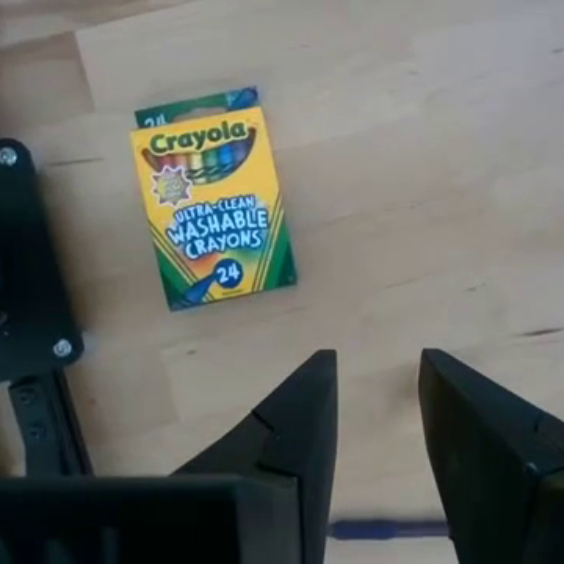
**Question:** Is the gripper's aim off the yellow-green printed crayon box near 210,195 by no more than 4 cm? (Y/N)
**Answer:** N

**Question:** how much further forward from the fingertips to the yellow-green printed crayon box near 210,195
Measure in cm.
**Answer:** ~17.9 cm

